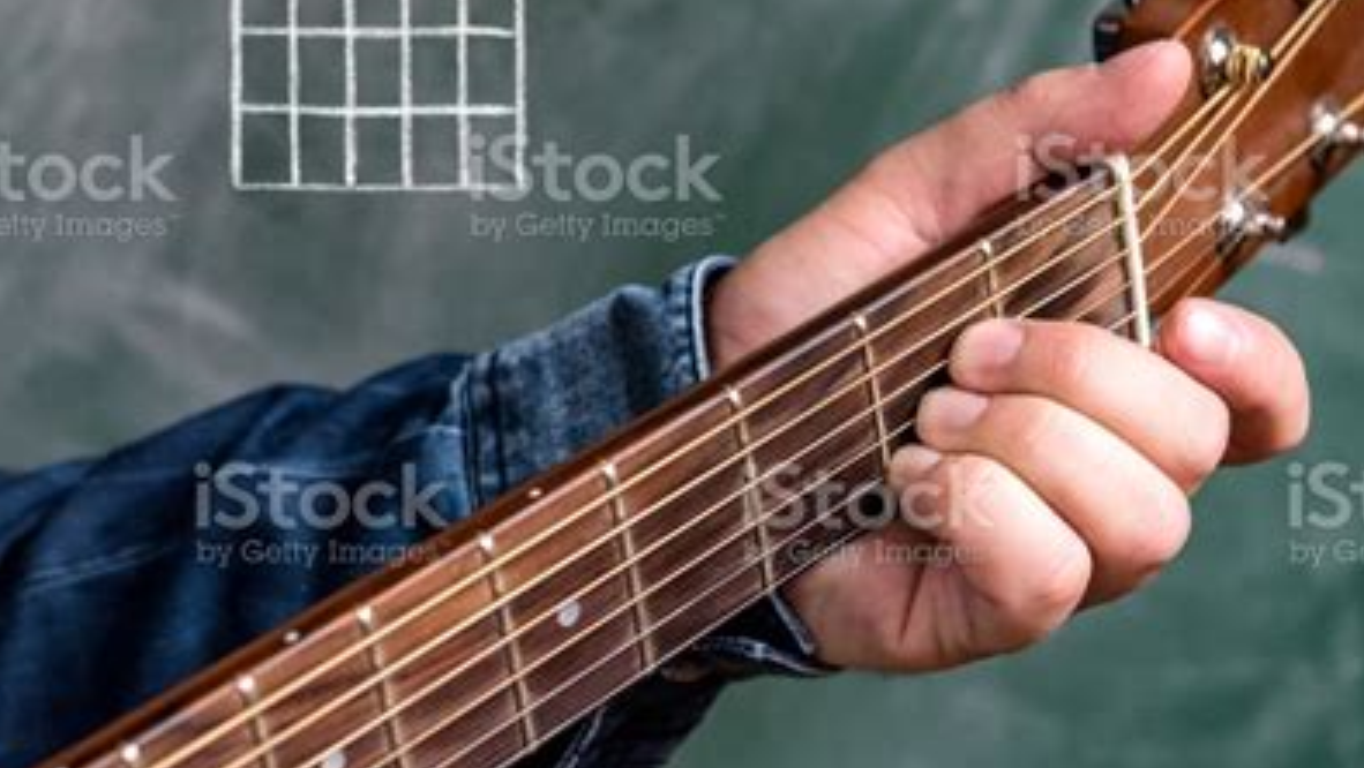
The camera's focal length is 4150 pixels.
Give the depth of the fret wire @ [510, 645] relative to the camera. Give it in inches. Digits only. 32.2
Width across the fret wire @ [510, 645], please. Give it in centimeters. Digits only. 0.2
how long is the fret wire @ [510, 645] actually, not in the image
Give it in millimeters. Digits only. 43
